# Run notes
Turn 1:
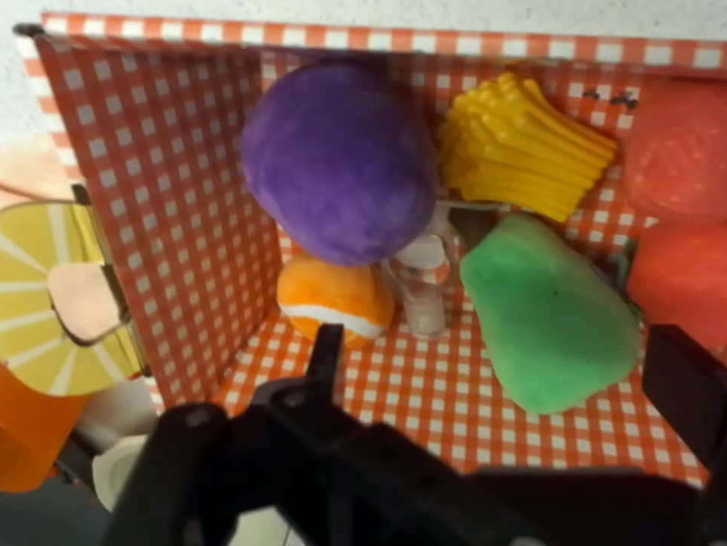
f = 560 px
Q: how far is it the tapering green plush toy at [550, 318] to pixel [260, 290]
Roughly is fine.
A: 143 mm
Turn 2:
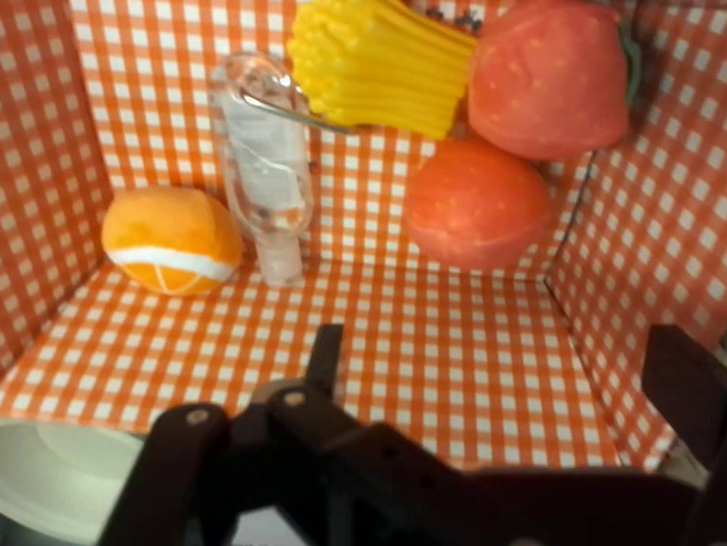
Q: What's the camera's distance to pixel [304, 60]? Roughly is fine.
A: 197 mm
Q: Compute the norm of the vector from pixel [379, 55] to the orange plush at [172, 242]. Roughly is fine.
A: 109 mm
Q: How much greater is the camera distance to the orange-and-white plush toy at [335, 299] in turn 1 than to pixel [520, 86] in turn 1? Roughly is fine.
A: 52 mm
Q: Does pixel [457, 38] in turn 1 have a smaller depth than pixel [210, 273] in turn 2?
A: yes
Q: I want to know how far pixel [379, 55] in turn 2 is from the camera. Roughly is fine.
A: 190 mm
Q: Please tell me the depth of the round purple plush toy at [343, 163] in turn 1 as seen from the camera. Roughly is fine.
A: 173 mm
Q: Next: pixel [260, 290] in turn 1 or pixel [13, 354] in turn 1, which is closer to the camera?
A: pixel [13, 354] in turn 1
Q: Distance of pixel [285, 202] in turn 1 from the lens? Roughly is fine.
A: 178 mm
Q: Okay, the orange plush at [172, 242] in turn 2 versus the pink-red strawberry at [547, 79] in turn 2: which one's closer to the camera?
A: the pink-red strawberry
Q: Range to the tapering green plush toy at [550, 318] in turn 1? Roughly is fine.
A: 217 mm
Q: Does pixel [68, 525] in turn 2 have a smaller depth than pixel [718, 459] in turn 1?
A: no
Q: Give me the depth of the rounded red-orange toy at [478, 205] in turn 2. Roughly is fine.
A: 198 mm
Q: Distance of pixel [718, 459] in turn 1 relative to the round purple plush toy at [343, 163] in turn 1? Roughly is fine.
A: 124 mm
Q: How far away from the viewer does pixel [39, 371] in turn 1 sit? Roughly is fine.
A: 199 mm
